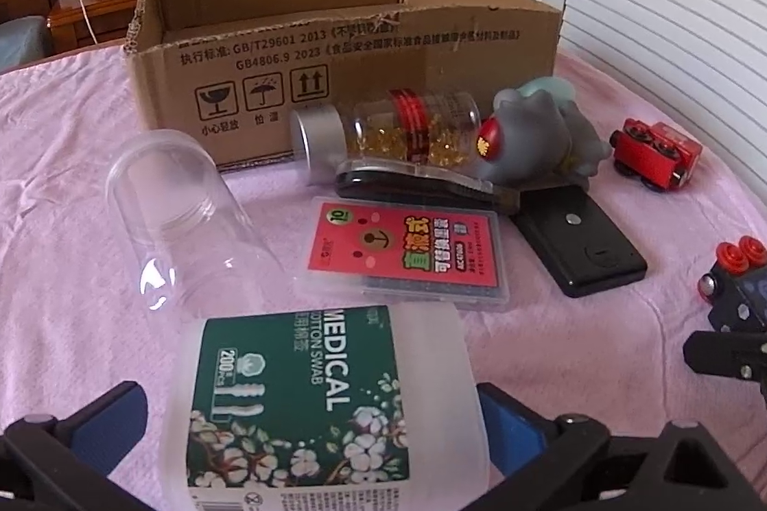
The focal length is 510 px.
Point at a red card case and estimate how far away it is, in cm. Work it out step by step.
Location: (404, 244)
Opposite edges: (312, 239), (502, 262)
Size in the image = sqrt((502 - 312)^2 + (262 - 239)^2) = 191 px
Real size ≈ 8.1 cm
Distance from the camera = focal length * real size / size in the image = 510 * 8.1 / 191 = 21.6 cm
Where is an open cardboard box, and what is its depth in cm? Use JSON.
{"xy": [335, 32], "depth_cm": 23.3}
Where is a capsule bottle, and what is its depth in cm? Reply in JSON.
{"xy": [384, 127], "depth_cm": 23.3}
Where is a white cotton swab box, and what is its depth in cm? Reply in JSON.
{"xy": [326, 409], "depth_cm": 12.4}
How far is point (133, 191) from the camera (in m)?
0.200
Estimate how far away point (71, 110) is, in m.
0.344
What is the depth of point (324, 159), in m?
0.233
